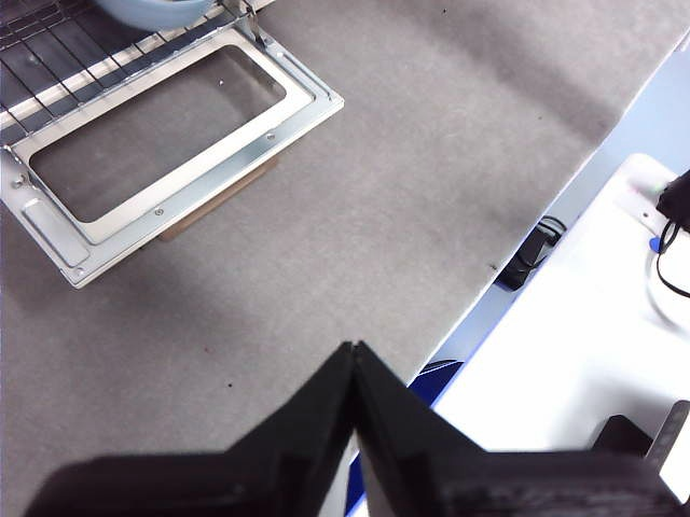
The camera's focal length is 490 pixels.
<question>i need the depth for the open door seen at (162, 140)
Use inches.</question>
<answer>19.3</answer>
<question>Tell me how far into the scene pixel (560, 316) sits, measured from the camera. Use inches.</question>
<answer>18.5</answer>
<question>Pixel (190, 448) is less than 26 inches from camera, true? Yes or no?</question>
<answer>yes</answer>
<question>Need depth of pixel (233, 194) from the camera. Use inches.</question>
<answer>18.8</answer>
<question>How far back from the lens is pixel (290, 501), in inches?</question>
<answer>2.5</answer>
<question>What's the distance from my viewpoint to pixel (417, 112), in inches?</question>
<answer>21.8</answer>
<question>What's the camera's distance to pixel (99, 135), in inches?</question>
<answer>19.0</answer>
